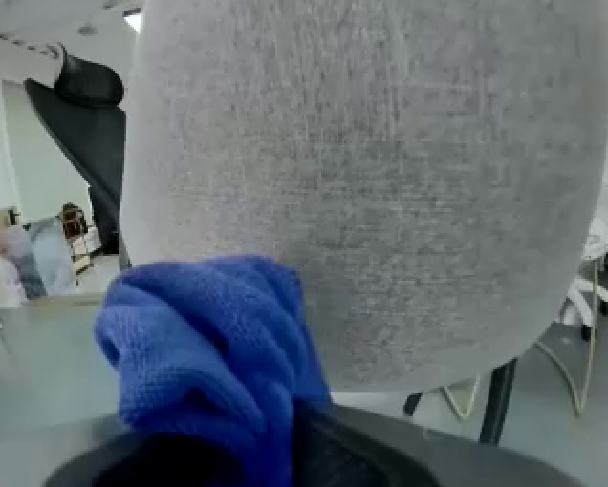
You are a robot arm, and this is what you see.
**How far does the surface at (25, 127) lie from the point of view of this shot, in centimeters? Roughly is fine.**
The depth is 236 cm.

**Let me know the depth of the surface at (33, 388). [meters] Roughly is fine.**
0.71 m from the camera.

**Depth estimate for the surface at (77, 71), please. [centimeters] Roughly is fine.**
I'd estimate 57 cm.

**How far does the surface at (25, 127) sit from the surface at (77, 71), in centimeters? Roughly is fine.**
I get 337 cm.

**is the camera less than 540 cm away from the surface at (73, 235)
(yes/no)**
yes

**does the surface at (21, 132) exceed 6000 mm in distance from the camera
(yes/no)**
no

